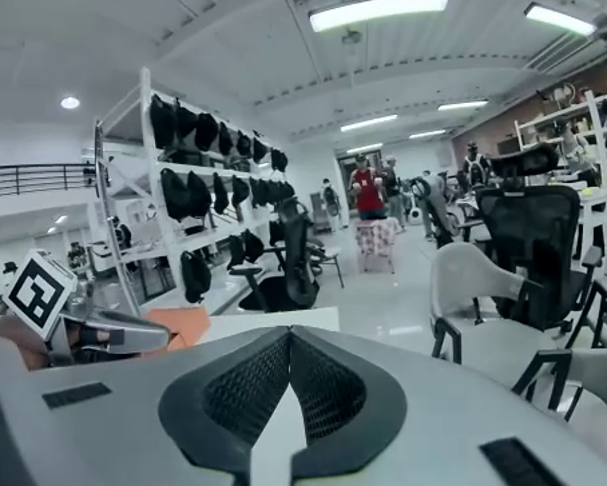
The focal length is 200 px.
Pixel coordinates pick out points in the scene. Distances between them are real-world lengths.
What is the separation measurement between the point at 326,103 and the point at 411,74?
1546 millimetres

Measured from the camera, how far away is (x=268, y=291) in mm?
1598

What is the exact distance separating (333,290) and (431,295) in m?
1.673

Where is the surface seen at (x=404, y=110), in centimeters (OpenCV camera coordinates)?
(229.7, -293.2, 374.2)

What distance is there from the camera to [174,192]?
82.9cm

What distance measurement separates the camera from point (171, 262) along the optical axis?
86.0 cm

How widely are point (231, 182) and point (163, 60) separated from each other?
1.474 meters

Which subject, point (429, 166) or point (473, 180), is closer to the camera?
point (473, 180)

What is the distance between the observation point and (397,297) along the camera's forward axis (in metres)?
1.939

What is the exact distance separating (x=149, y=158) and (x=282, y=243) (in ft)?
4.729

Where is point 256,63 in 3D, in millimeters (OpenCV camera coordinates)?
(-550, -2124, 1844)

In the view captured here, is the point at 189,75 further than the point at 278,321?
Yes

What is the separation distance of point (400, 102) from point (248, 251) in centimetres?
441.0

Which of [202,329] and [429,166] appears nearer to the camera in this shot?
[202,329]

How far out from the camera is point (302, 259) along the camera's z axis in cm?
154.7

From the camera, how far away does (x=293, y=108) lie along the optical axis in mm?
3218

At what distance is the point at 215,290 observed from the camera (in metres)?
1.323

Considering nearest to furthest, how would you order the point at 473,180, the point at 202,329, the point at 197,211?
the point at 202,329, the point at 197,211, the point at 473,180

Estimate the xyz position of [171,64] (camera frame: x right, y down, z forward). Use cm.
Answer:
(-134.6, -181.1, 138.8)

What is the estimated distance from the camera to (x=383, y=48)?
6.116 feet

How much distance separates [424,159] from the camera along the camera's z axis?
4.313 m

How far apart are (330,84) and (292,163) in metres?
2.281

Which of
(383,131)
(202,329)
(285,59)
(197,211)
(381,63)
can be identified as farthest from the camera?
(383,131)
